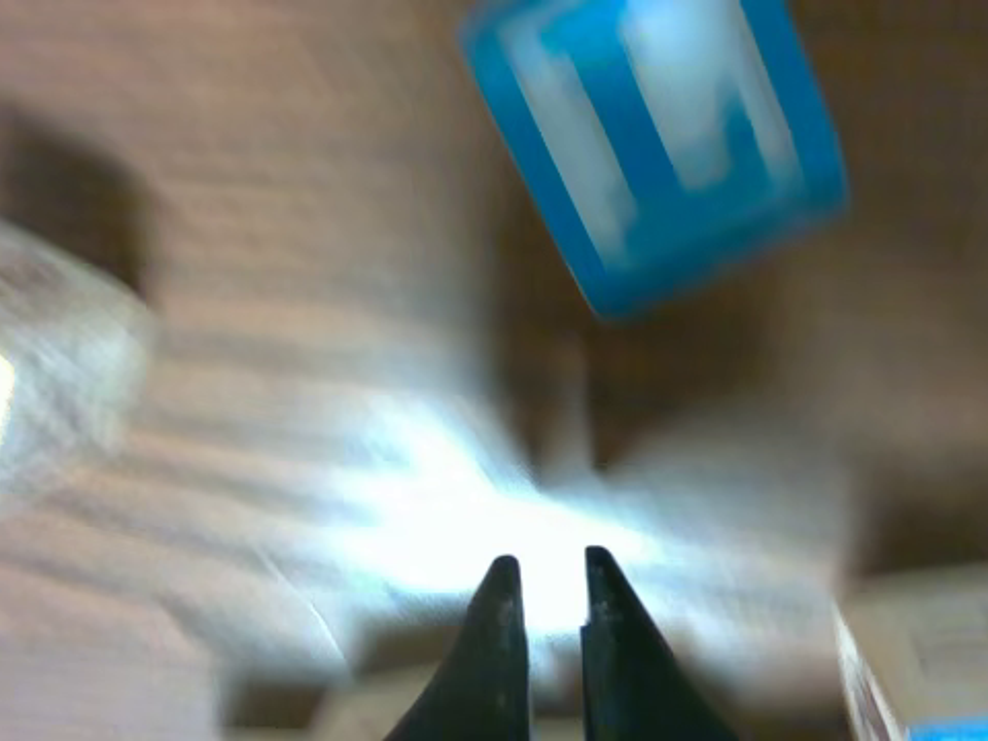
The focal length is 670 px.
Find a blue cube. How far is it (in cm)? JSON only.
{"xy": [657, 106], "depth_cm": 6.8}
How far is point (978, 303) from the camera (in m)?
0.098
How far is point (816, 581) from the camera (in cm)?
11.3
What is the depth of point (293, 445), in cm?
11.6
